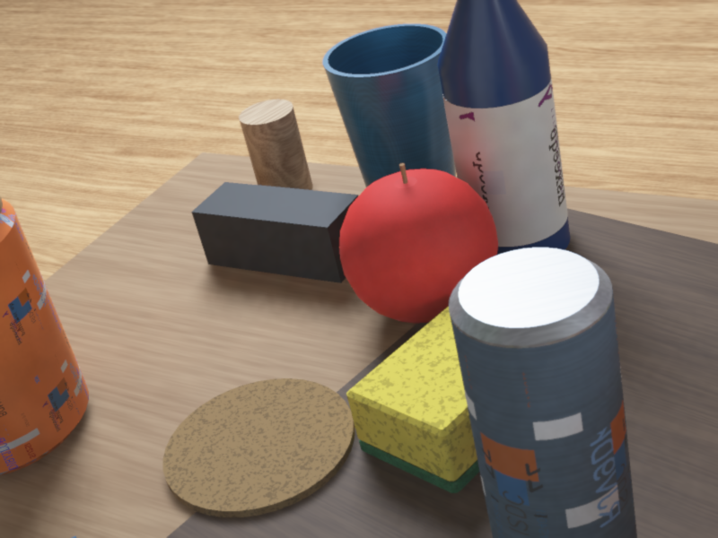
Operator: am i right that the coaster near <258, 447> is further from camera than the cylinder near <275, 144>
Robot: no
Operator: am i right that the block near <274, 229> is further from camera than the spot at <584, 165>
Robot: no
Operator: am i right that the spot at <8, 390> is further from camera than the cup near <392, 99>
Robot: no
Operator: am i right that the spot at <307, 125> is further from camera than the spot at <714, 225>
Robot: yes
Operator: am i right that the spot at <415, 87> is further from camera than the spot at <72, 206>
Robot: no
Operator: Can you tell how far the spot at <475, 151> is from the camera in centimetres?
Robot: 59.2
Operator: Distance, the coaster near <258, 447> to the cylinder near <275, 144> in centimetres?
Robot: 24.5
